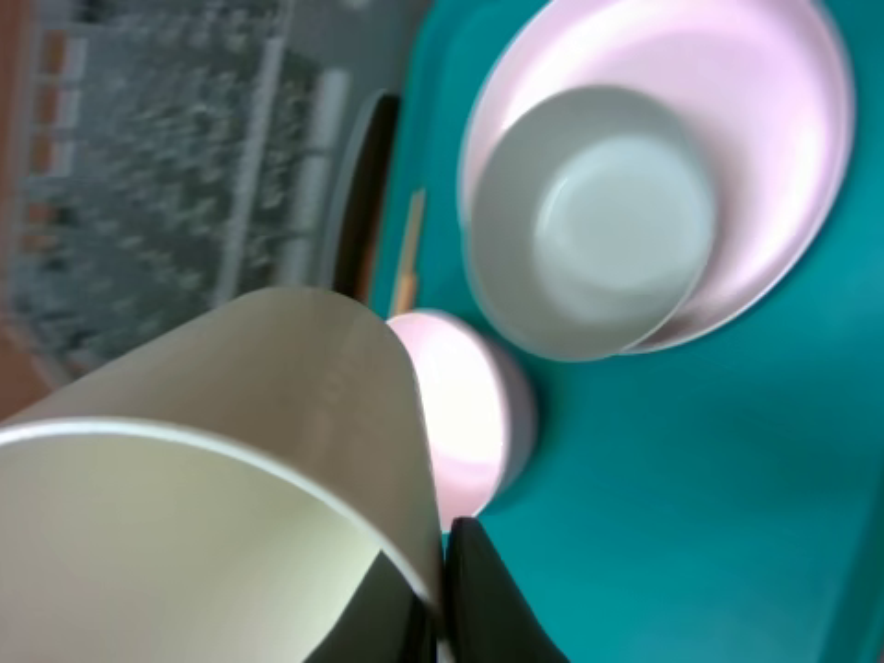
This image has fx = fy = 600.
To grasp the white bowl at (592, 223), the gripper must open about 0.12 m.
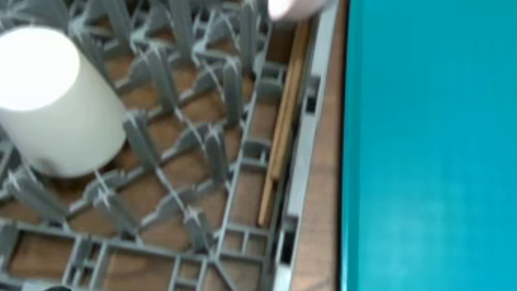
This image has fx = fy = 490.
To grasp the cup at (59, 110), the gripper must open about 0.06 m.
